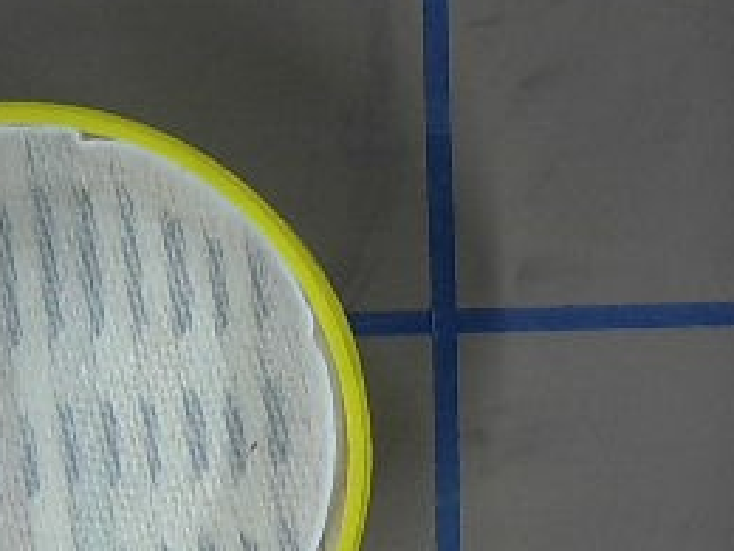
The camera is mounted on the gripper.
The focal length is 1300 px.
Q: how far is the spot at pixel [529, 176] from the spot at pixel [670, 529] in real life
Round it.
A: approximately 0.16 m
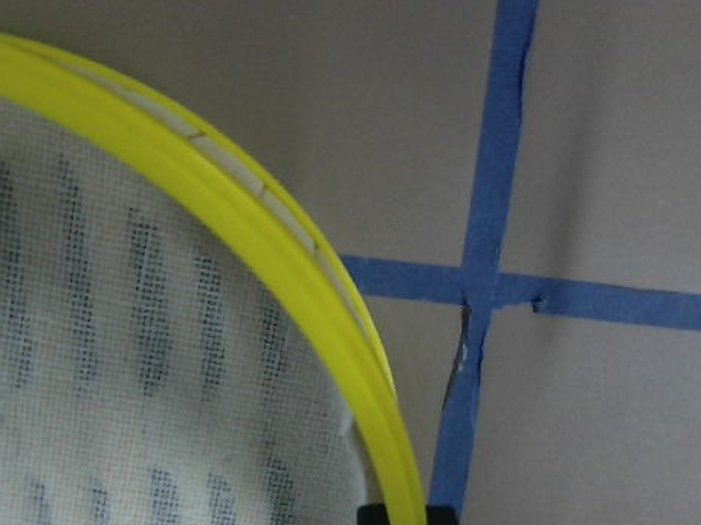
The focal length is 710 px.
Q: how far is the spot at pixel [388, 124] from the spot at pixel [260, 399] in real life
Round it.
A: approximately 0.07 m
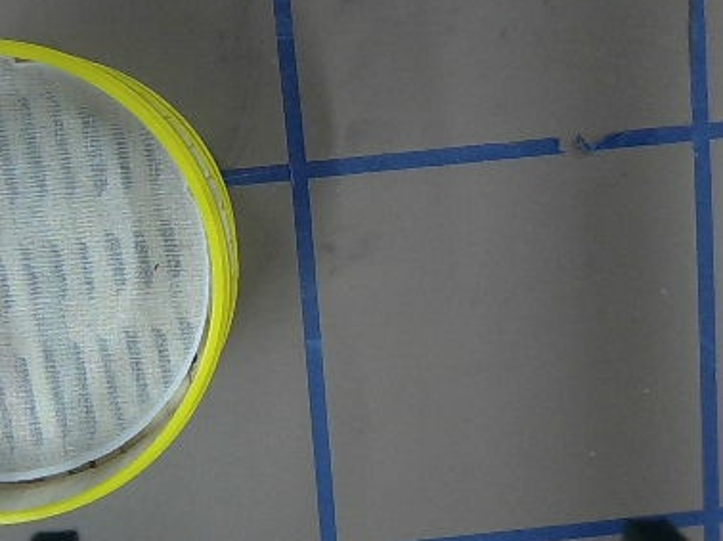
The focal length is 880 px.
Q: how far is the spot at pixel [127, 130] from the spot at pixel [92, 37] in real life
Round it.
A: approximately 0.11 m
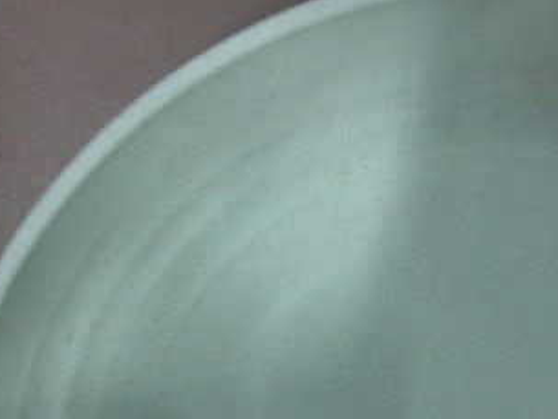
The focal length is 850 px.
Q: how far is the spot at pixel [509, 83] from the spot at pixel [46, 337] in real life
Round it.
A: approximately 0.10 m
